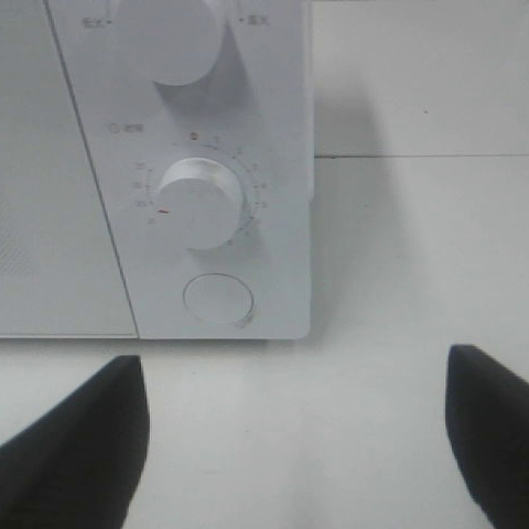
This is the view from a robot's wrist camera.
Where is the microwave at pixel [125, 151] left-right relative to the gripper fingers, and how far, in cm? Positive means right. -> -6.5
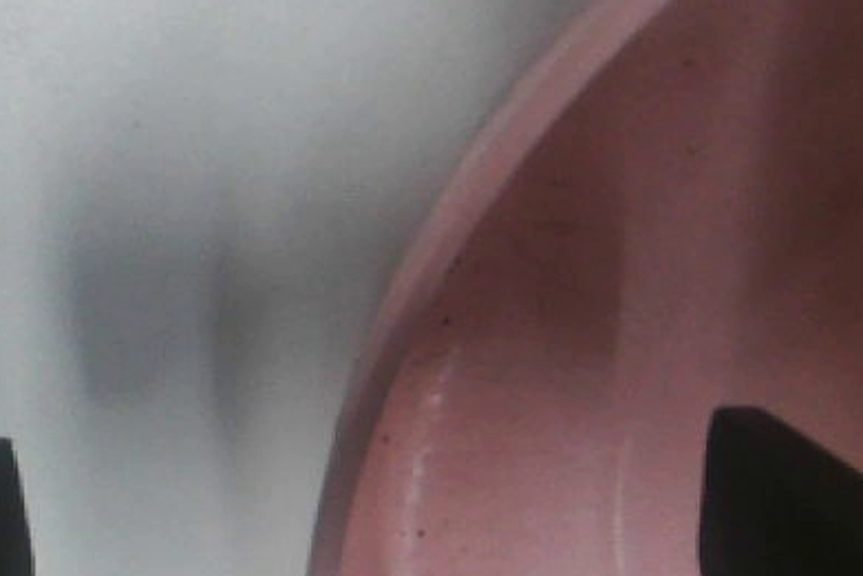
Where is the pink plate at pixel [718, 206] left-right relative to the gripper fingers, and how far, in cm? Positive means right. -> 4.7
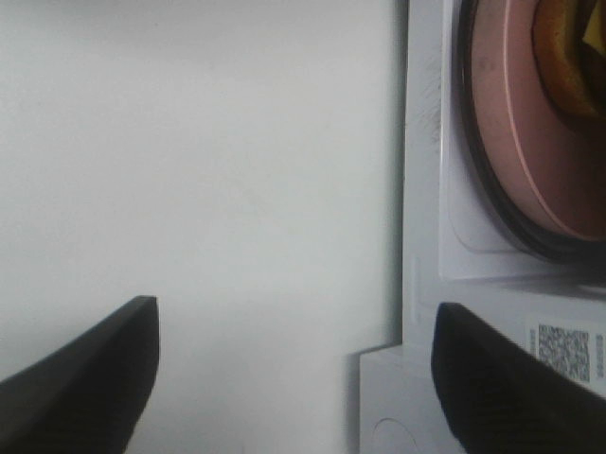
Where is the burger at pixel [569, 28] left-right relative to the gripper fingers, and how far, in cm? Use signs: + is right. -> 17.1
